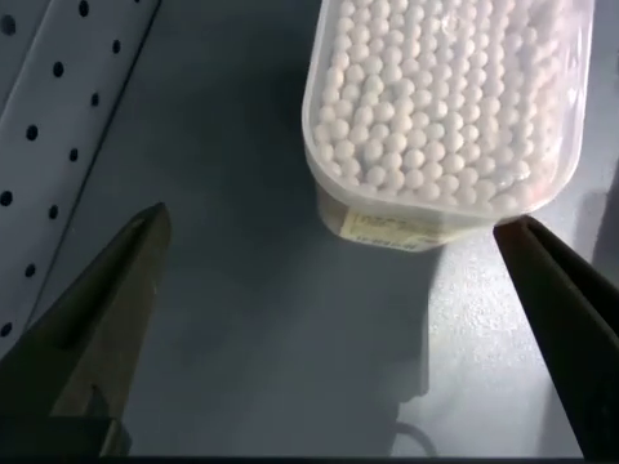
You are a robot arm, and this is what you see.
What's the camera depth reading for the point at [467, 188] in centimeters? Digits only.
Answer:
9.8
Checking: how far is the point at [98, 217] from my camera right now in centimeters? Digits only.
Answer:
17.3
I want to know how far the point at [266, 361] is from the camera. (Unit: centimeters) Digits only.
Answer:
16.2
